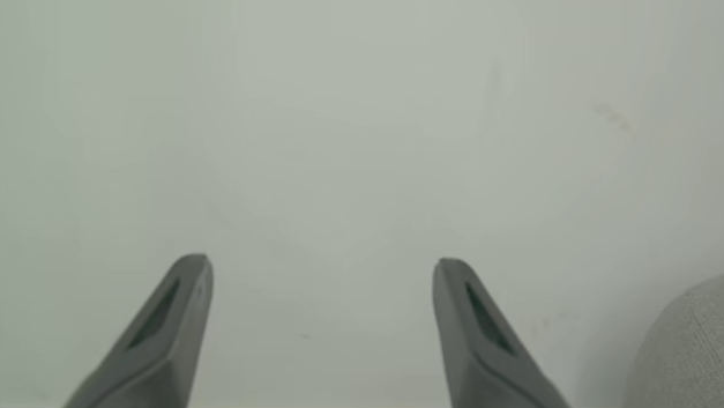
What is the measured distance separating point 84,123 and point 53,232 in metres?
0.166

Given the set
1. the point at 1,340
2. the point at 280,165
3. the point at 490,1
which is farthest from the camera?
the point at 1,340

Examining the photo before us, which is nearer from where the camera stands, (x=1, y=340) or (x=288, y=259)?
(x=288, y=259)

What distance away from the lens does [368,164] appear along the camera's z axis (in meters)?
0.606

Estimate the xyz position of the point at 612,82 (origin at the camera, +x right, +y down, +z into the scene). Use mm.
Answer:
(230, -112, 538)

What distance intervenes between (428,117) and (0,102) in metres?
0.501

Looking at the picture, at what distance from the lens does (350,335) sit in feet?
2.272

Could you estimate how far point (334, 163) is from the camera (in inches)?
24.03

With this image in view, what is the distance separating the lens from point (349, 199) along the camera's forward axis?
0.624 metres

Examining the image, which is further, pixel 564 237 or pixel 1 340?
pixel 1 340

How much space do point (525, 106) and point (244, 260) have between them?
14.26 inches

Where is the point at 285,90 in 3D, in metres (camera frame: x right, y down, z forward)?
(-0.081, -0.117, 0.589)

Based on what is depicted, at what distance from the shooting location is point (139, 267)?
2.308ft

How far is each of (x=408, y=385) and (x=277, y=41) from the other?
44.2cm

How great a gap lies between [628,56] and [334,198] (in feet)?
1.037

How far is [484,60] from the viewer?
0.548 meters

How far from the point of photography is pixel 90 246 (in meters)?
0.704

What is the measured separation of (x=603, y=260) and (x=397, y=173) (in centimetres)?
23.6

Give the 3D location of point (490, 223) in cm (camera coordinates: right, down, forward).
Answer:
(13.5, 2.1, 60.9)

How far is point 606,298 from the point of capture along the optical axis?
24.45 inches

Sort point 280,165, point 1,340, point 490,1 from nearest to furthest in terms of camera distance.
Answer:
point 490,1 → point 280,165 → point 1,340

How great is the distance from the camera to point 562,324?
64.1 cm

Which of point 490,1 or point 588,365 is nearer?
point 490,1
